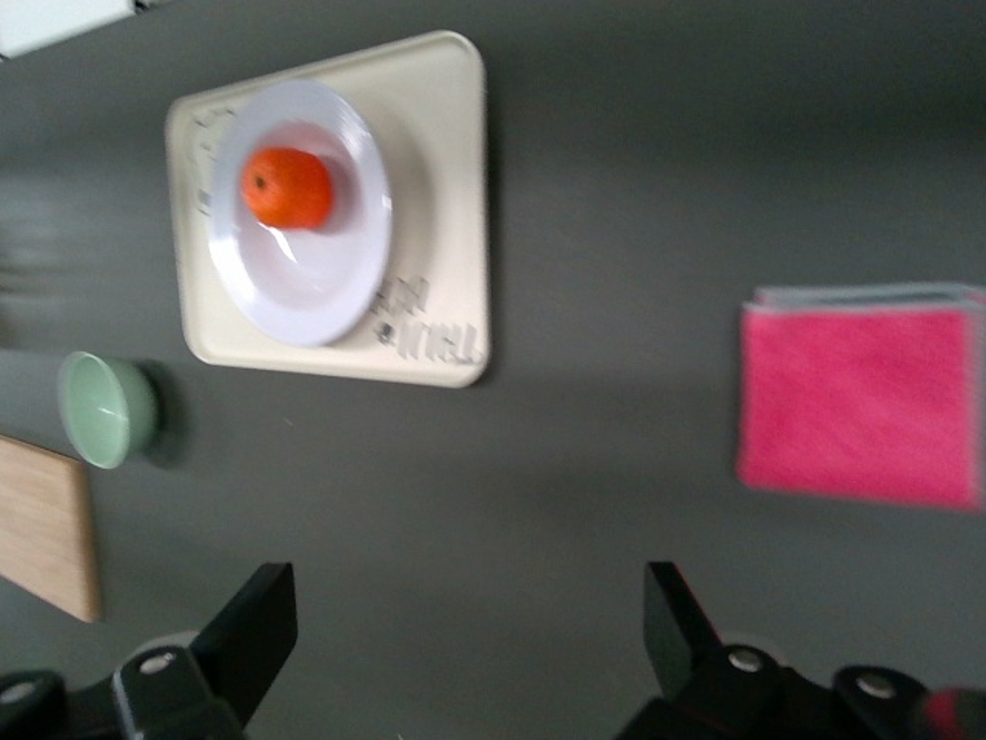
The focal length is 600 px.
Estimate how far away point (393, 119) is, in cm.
48.1
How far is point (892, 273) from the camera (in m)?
0.328
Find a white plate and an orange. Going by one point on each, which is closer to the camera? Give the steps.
White plate: pixel (302, 284), depth: about 55.5 cm
Orange: pixel (285, 184), depth: about 47.4 cm
Depths: 47.4 < 55.5
Closer: orange
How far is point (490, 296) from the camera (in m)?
0.459
